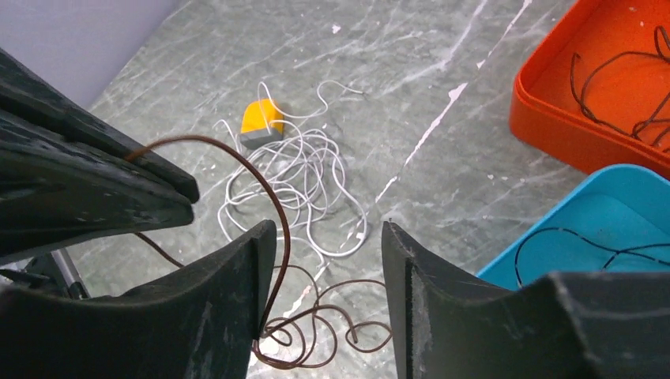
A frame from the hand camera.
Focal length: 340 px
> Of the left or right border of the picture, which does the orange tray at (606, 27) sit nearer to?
Right.
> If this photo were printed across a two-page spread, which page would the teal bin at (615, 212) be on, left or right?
Right.
